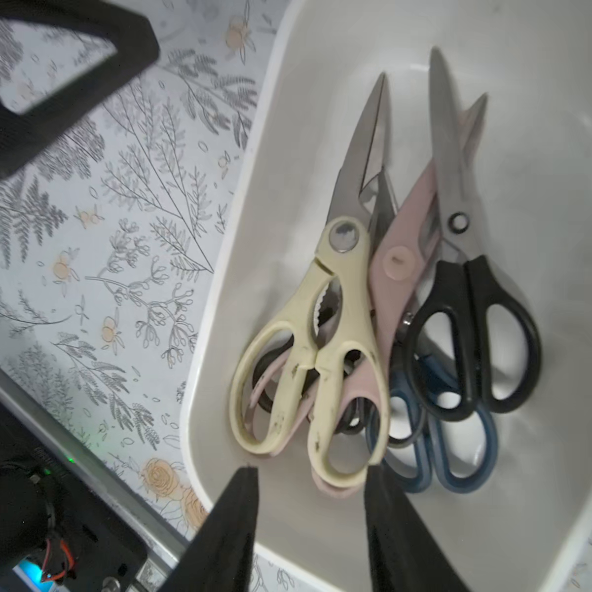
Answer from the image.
(1) fingertips to the scissors located at <465, 290>, forward component along the gripper's axis only (inches)?
Solution: 3 inches.
(2) how far to strafe and how far to raise or lower to aim at the scissors located at <465, 290>
Report lengths in inches.
Solution: Right: 3 inches, then up: 1 inch.
